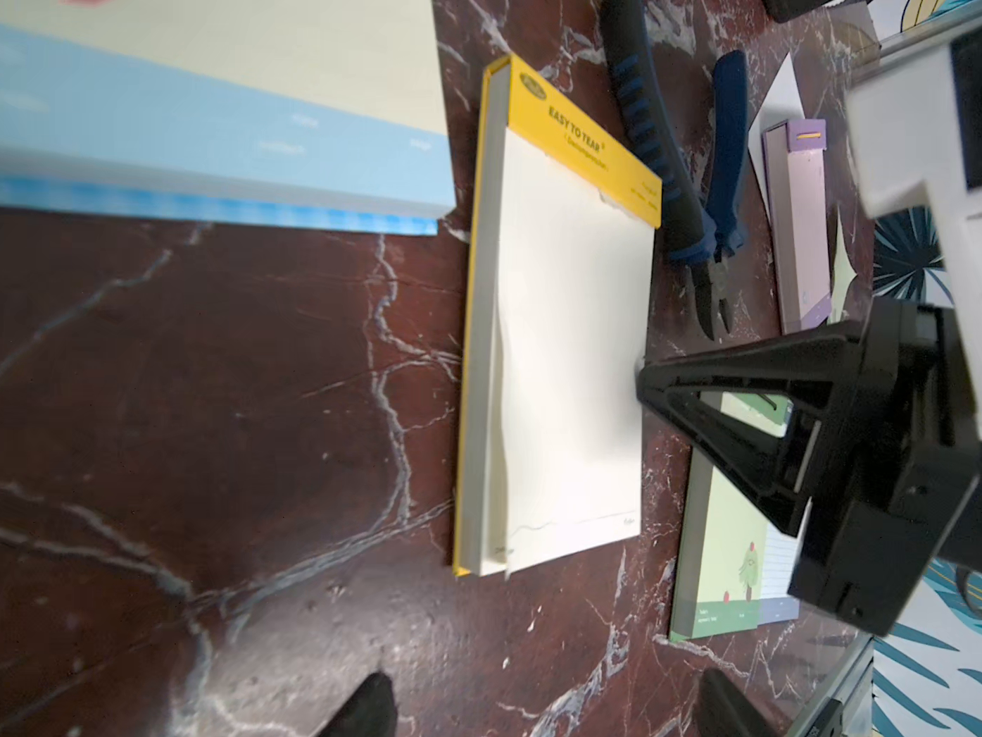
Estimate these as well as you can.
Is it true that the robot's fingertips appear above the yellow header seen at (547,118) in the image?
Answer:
no
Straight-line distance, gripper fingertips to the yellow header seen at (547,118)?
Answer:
6 in
